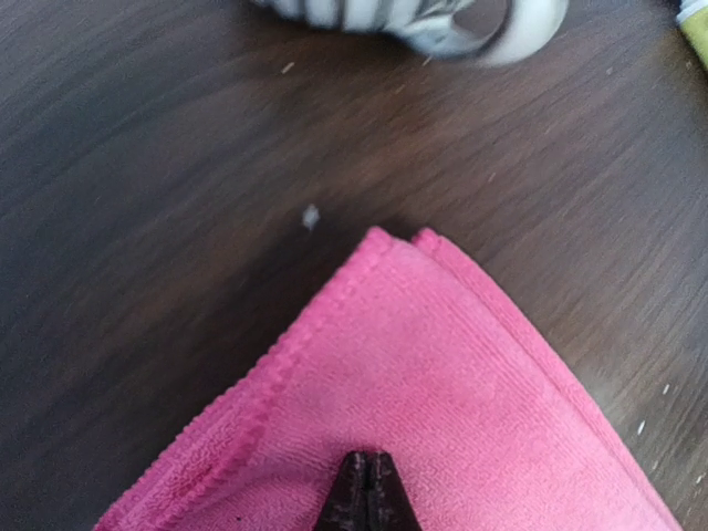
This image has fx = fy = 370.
Is the surface at (284, 513) farther from the camera than the surface at (628, 126), or is it the other way around? The surface at (628, 126)
Let me know the depth of the surface at (636, 417). Approx. 11.4 cm
Need depth of the surface at (596, 335) from the camera. Approx. 11.4 cm
From the viewpoint of this shot, is the surface at (664, 418) under 20 cm away? Yep
Distance of the surface at (316, 132) from the lens? Approx. 10.6 cm
Let me check the distance from the surface at (284, 513) to the surface at (316, 132). Approx. 10.8 cm
Let me know the depth of the surface at (193, 116). Approx. 10.1 cm
